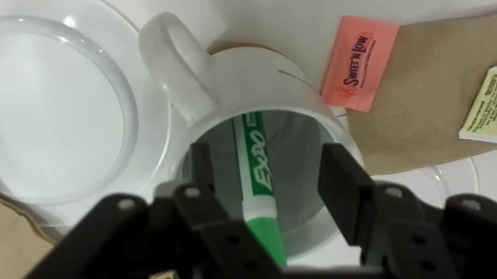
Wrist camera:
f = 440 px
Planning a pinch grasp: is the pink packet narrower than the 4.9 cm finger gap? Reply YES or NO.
YES.
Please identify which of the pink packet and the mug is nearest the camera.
The mug.
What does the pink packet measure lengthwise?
Around 6.0 cm.
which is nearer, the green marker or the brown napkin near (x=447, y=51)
The green marker.
